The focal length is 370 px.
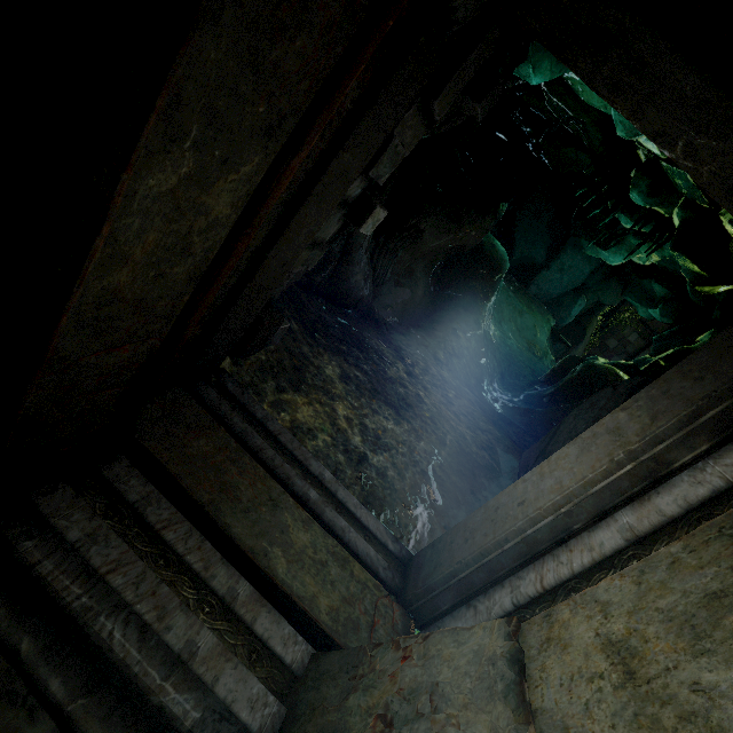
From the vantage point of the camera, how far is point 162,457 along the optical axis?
92.4 inches

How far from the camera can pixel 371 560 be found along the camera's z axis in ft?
9.67

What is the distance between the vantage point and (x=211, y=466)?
255 cm

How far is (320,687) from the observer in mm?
1871

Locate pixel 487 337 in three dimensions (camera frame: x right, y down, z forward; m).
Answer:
(4.74, -1.15, 14.39)

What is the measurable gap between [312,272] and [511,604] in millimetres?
5550

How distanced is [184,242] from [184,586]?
178 cm

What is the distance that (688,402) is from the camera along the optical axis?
202cm

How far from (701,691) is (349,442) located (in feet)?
10.6

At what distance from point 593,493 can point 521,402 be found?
11.5m

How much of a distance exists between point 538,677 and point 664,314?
25.4 meters

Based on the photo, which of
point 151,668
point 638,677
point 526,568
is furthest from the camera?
point 526,568

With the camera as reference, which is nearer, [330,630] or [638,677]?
[638,677]

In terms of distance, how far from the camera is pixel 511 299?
22.2 m

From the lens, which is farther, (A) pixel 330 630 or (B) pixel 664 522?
(A) pixel 330 630

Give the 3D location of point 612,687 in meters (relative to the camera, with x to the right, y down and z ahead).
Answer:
(0.80, 1.04, 1.19)

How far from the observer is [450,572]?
2.65 meters

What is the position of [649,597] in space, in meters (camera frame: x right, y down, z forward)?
(1.01, 0.82, 1.30)

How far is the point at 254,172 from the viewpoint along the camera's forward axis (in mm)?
1376

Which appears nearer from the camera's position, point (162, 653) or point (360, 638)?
point (162, 653)

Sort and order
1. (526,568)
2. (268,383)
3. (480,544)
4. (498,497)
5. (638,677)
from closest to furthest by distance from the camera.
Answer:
(638,677) < (526,568) < (480,544) < (498,497) < (268,383)

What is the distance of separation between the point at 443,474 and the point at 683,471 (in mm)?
3254

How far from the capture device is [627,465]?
7.00 ft
